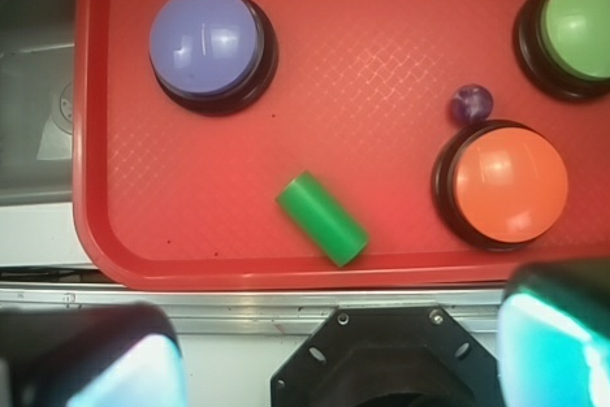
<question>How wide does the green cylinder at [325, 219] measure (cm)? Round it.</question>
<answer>It measures about 3 cm.</answer>
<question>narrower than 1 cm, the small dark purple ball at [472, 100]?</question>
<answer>no</answer>
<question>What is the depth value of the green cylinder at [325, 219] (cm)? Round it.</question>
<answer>It's roughly 27 cm from the lens.</answer>
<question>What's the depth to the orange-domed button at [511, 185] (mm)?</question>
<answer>I'd estimate 259 mm.</answer>
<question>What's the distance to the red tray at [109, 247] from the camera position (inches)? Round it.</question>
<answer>About 11 in.</answer>
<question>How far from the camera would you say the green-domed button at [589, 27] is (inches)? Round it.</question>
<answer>The camera is 11 in from the green-domed button at [589, 27].</answer>
